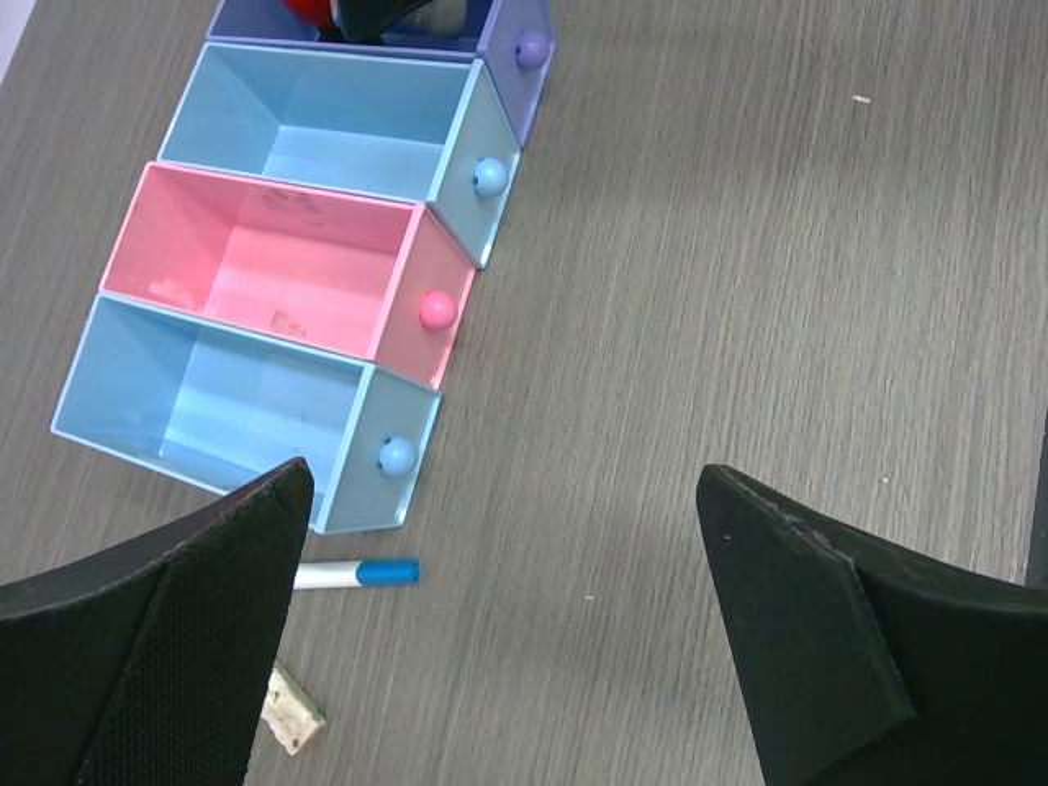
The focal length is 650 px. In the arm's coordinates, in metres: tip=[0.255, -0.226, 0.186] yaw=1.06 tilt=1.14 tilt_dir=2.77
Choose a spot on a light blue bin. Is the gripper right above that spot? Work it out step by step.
Light blue bin: pixel (202, 402)
Going straight down, the gripper lands at: (613, 518)
Gap right in the image ≈ -0.237 m
Gap up in the image ≈ 0.071 m
Image right, in the arm's axes = (cos(yaw), sin(yaw)) = (cos(1.06), sin(1.06)) = (0.489, 0.872)
Image up, in the arm's axes = (-sin(yaw), cos(yaw)) = (-0.872, 0.489)
Move = gap right × image right + gap up × image up = -0.237 × (0.489, 0.872) + 0.071 × (-0.872, 0.489) = (-0.178, -0.172) m
New position = tip + move = (0.255, -0.226) + (-0.178, -0.172) = (0.077, -0.398) m
Distance to move = √((-0.178)² + (-0.172)²) = 0.248 m
Lined up (within 0.02 m)? 0.248 ≥ 0.02, so no
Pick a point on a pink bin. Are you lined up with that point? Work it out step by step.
Pink bin: pixel (333, 271)
Going straight down, the gripper lands at: (613, 518)
Gap right in the image ≈ -0.156 m
Gap up in the image ≈ 0.144 m
Image right, in the arm's axes = (cos(yaw), sin(yaw)) = (cos(1.06), sin(1.06)) = (0.489, 0.872)
Image up, in the arm's axes = (-sin(yaw), cos(yaw)) = (-0.872, 0.489)
Move = gap right × image right + gap up × image up = -0.156 × (0.489, 0.872) + 0.144 × (-0.872, 0.489) = (-0.202, -0.066) m
New position = tip + move = (0.255, -0.226) + (-0.202, -0.066) = (0.053, -0.292) m
Distance to move = √((-0.202)² + (-0.066)²) = 0.213 m
Lined up (within 0.02 m)? 0.213 ≥ 0.02, so no
